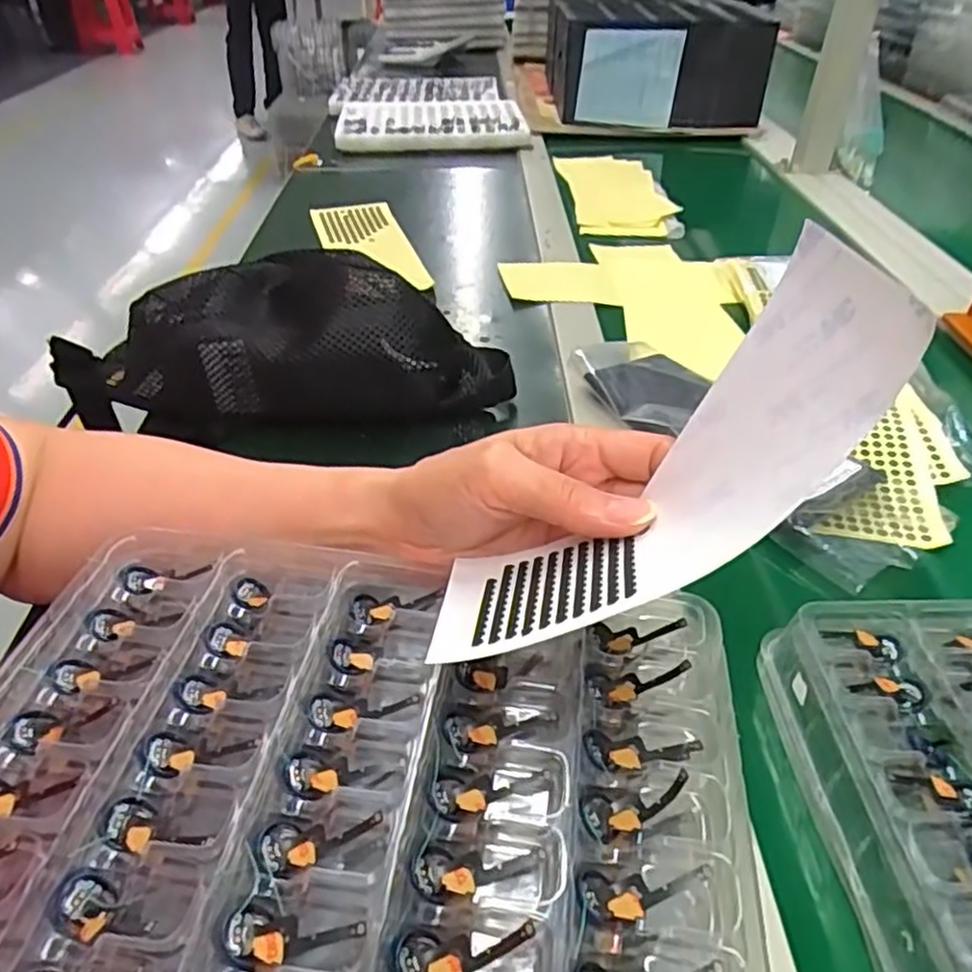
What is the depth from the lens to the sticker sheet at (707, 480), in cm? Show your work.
Edges: (435, 663), (858, 253)
Real size parallel to the image plane ≈ 19.6 cm
Size in the image = √((858 − 435)² + (663 − 253)²) = 589 px
Focal length ≈ 720 px
Depth = focal length × real size ÷ size in the image = 720 × 19.6 ÷ 589 = 24.0 cm
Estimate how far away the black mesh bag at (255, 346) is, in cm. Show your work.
Edges: (61, 419), (514, 372)
Real size parallel to the image plane ≈ 31.2 cm
Size in the image = √((514 − 61)² + (419 − 372)²) = 455 px
Depth = focal length × real size ÷ size in the image = 720 × 31.2 ÷ 455 = 49.4 cm
